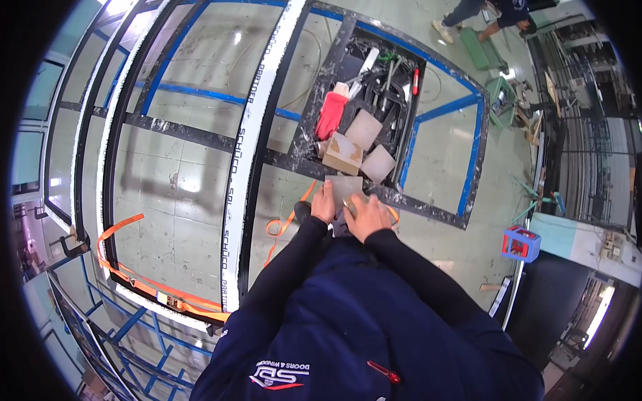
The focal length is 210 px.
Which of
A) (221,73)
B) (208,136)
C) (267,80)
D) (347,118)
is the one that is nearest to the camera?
(267,80)

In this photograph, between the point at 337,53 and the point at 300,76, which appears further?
the point at 300,76

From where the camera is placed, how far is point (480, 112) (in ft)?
2.06

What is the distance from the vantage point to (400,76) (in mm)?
627

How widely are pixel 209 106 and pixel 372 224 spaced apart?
1.36 metres

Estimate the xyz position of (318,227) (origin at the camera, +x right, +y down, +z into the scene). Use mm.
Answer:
(-6, 62, 486)

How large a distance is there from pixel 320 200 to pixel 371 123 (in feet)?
0.99

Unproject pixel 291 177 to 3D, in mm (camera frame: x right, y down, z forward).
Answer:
(-191, -150, 1327)

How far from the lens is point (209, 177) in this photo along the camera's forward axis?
1.26m

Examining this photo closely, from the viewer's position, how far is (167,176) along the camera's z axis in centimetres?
121.6

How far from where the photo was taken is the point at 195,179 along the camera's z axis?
125.4 centimetres

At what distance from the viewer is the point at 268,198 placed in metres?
1.31

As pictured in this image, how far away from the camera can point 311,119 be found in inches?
21.24

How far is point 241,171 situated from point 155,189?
131.4 centimetres

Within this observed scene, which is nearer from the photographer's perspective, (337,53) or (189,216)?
(337,53)

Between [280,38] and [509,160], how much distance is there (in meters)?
2.49

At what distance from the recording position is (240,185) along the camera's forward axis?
1.607 feet

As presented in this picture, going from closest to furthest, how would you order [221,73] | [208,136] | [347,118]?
[208,136], [347,118], [221,73]

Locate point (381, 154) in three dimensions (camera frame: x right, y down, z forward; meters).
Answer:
(0.197, -0.149, 0.651)

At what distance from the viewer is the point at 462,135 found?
56.47 inches

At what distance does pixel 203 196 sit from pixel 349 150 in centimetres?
113.5

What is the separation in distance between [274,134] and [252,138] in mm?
855

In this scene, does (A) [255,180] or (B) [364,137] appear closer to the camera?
(A) [255,180]
